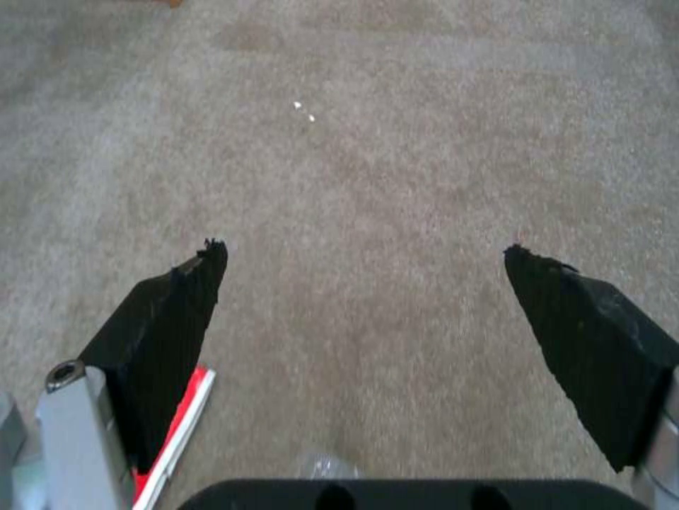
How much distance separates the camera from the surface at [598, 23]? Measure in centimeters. 45.2
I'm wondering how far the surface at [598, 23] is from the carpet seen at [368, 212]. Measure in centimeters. 38.1
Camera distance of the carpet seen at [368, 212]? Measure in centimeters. 35.3
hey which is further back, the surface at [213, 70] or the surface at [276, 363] surface at [213, 70]
